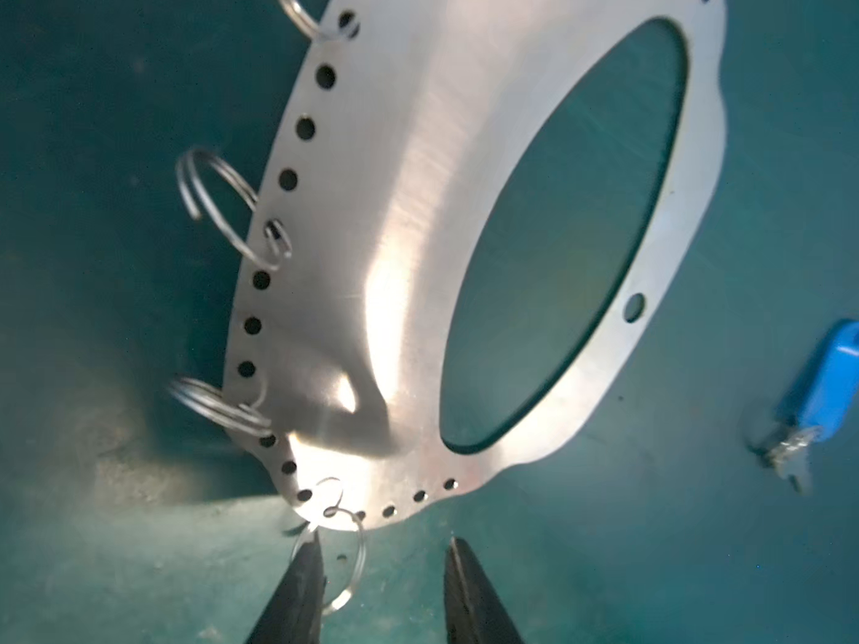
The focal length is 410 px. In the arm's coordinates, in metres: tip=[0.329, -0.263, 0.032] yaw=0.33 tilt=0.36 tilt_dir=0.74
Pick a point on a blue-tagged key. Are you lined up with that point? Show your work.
Blue-tagged key: at (855, 339)
Spot straight below the gripper: (351, 499)
Offset right in the picture: about 0.210 m
Offset up in the picture: about 0.021 m
Picture right, in the arm's axes = (cos(yaw), sin(yaw)) = (cos(0.33), sin(0.33)) = (0.946, 0.324)
Picture up, in the arm's axes = (-sin(yaw), cos(yaw)) = (-0.324, 0.946)
Move = offset right * picture right + offset up * picture up = 0.210 * (0.946, 0.324) + 0.021 * (-0.324, 0.946) = (0.192, 0.088) m
New position = tip + move = (0.329, -0.263) + (0.192, 0.088) = (0.521, -0.175) m
Distance to move = sqrt(0.192^2 + 0.088^2) = 0.211 m
Lined up (within 0.02 m)? 0.211 >= 0.02, so no
